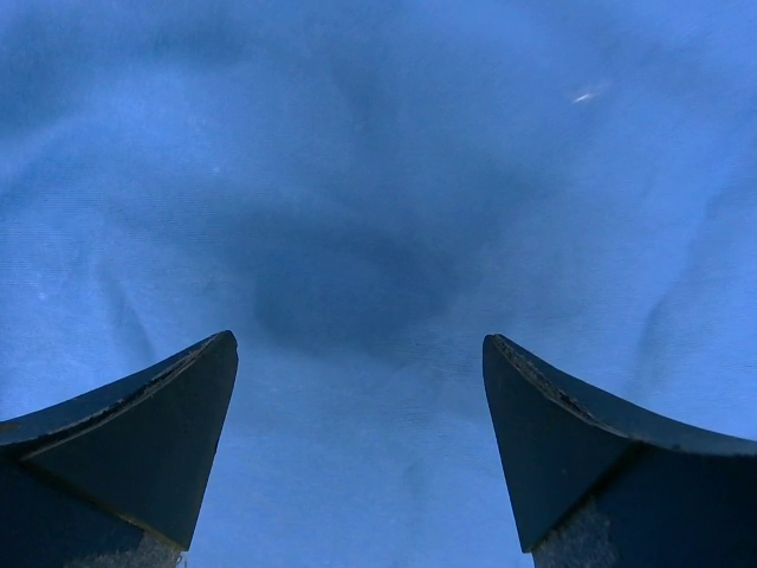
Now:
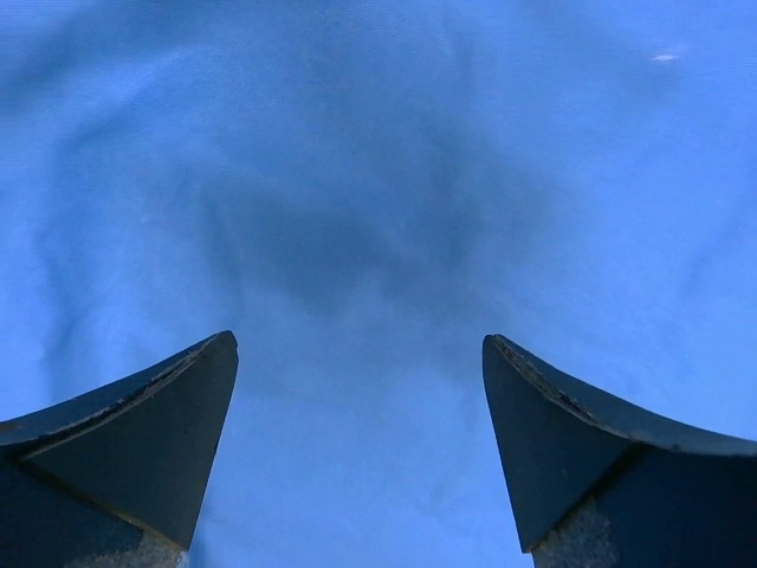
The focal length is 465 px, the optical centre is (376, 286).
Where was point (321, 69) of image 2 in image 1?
[212, 130]
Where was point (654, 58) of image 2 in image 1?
[580, 94]
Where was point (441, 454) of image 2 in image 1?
[394, 528]
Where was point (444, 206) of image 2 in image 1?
[361, 266]
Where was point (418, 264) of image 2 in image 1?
[341, 328]
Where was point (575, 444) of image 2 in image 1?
on the gripper
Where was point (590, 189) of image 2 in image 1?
[524, 240]
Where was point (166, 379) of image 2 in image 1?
on the gripper
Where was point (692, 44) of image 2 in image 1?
[622, 77]
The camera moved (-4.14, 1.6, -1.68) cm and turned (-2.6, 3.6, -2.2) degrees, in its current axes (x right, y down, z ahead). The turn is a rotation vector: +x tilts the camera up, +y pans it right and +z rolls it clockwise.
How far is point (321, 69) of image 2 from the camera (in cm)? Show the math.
Match in image 1: (212, 130)
Lens distortion: small
With the camera's turn undone = (212, 130) rotated by (2.6, -3.6, 2.2) degrees = (182, 95)
Parallax in x = 182 − 321 = -139 px
Pixels from centre = 182 − 376 = -194 px
Depth = (focal length × move right − pixels from centre × move ahead) ÷ parallax = (465 × (-4.14) − (-194) × (-1.68)) ÷ (-139) = (-1925.1 − 325.92) ÷ (-139) = -2251.02 ÷ (-139) = 16.2 cm
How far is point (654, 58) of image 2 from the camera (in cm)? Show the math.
Match in image 1: (580, 94)
Lens distortion: small
With the camera's turn undone = (580, 94) rotated by (2.6, -3.6, 2.2) degrees = (557, 82)
Parallax in x = 557 − 654 = -97 px
Pixels from centre = 557 − 376 = 181 px
Depth = (focal length × move right − pixels from centre × move ahead) ÷ parallax = (465 × (-4.14) − 181 × (-1.68)) ÷ (-97) = (-1925.1 − (-304.08)) ÷ (-97) = -1621.02 ÷ (-97) = 16.7 cm
